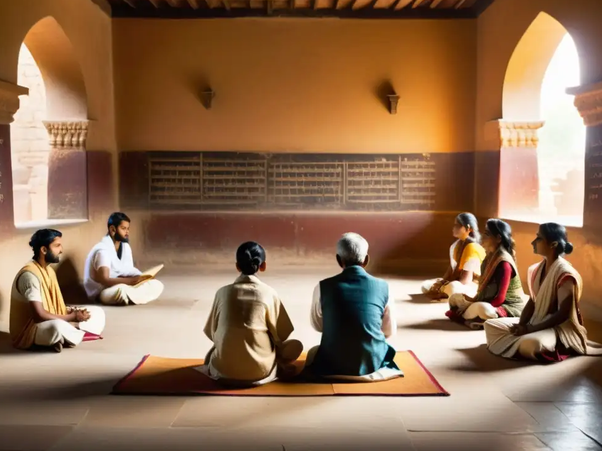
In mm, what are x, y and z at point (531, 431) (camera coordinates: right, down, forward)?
(1186, 1059, 2937)

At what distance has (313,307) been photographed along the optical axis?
3.69 m

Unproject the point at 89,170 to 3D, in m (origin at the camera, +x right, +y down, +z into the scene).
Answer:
(-2.95, -0.76, 7.97)

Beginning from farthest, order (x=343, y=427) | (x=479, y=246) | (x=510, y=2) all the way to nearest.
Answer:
1. (x=510, y=2)
2. (x=479, y=246)
3. (x=343, y=427)

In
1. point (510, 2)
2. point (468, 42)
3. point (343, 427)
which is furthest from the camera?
point (468, 42)

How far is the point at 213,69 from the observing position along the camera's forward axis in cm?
880

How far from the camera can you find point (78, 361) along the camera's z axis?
417 centimetres

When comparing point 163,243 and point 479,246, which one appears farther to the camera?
point 163,243

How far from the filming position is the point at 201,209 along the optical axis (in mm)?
8913

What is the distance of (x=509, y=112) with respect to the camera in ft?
25.9

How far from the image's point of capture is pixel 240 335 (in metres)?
3.45

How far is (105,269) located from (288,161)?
3.69m

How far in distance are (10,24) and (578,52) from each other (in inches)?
223

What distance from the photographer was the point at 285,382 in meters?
3.66

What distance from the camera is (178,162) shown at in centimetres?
890

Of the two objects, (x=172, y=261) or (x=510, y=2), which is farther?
(x=172, y=261)

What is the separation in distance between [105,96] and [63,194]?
5.41 ft

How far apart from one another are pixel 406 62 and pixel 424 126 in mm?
1016

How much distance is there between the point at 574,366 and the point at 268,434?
236cm

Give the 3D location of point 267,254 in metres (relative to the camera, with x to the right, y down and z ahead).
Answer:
(-0.52, 0.46, 8.97)

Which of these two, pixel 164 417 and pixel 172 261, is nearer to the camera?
pixel 164 417

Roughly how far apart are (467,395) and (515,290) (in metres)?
1.81

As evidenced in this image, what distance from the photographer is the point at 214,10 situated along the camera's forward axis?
341 inches
